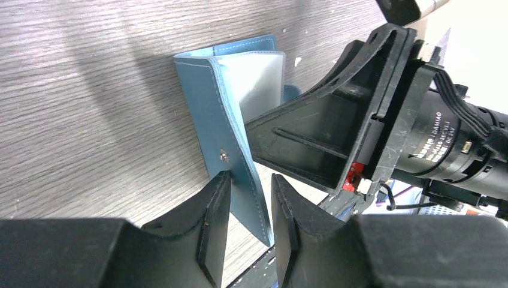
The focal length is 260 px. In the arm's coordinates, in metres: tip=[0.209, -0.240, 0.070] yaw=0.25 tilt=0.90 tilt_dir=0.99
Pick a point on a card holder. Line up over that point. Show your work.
Card holder: at (251, 78)
Going straight down, the gripper lands at: (208, 158)
Gap right in the image ≈ 0.043 m
Gap up in the image ≈ 0.051 m
Image right, in the arm's axes = (cos(yaw), sin(yaw)) = (cos(0.25), sin(0.25)) = (0.969, 0.247)
Image up, in the arm's axes = (-sin(yaw), cos(yaw)) = (-0.247, 0.969)
Move = gap right × image right + gap up × image up = 0.043 × (0.969, 0.247) + 0.051 × (-0.247, 0.969) = (0.029, 0.060) m
Goal = tip + move = (0.209, -0.240) + (0.029, 0.060) = (0.238, -0.180) m
Distance to move = √(0.029² + 0.060²) = 0.067 m
Lined up before the move (within 0.02 m)? 0.067 ≥ 0.02, so no
